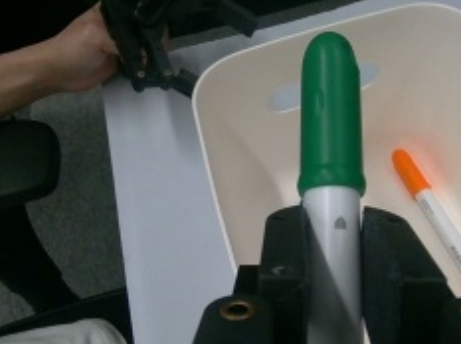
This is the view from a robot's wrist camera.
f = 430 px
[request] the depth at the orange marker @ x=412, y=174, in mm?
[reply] Somewhere near 359 mm.
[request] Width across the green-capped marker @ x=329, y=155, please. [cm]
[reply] Probably around 1.6 cm.
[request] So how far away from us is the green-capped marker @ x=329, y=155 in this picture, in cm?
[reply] I'd say 11.0 cm.
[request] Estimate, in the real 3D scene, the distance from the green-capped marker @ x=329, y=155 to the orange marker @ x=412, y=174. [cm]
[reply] Estimated: 26.6 cm.
